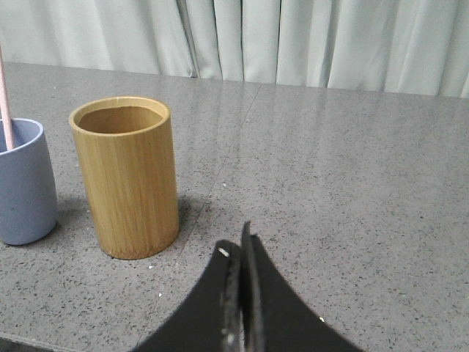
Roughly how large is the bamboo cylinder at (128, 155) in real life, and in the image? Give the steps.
Real size ≈ 15.0 cm
Edge pixels: (115, 97), (152, 254)
Apparent size = √((152 - 115)² + (254 - 97)²) = 161 px
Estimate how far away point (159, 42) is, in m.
0.797
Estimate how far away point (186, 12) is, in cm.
74.0
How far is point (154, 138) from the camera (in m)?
0.289
